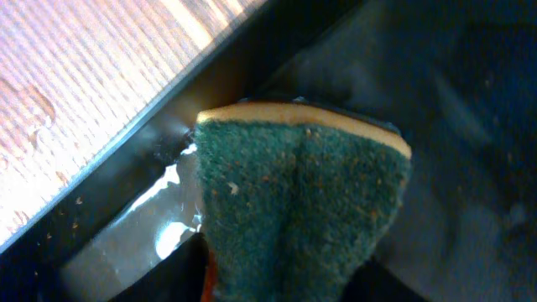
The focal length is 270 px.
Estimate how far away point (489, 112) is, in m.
0.083
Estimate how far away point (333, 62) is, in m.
0.084
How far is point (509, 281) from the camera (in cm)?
9.3
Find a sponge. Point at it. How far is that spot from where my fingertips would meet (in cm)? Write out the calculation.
Where the fingertips would meet: pixel (268, 248), depth ~ 9.5 cm
Sponge: pixel (304, 169), depth ~ 6.1 cm
Ahead = object depth - fingertip depth = 6.1 - 9.5 = -3.4 cm
Right of the fingertips ~ 0.8 cm
Down from the fingertips ~ -3.0 cm
Straight-line distance = sqrt(ahead**2 + right**2 + down**2) = sqrt((-3.4)**2 + 0.8**2 + (-3.0)**2) = 4.6 cm
